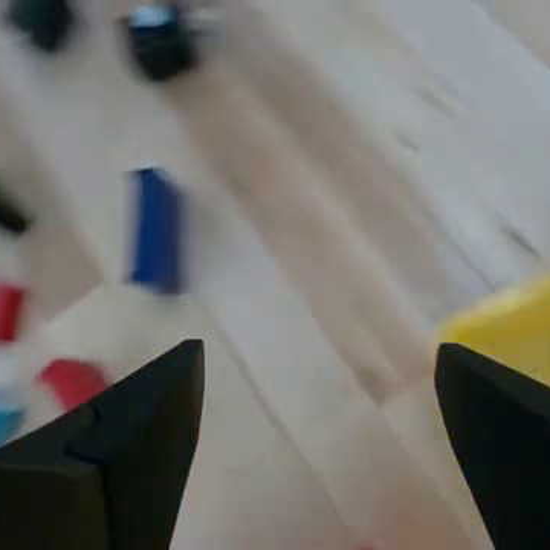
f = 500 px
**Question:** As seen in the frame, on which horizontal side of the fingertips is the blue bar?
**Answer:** Left.

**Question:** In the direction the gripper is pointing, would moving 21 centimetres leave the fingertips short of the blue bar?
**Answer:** Nope.

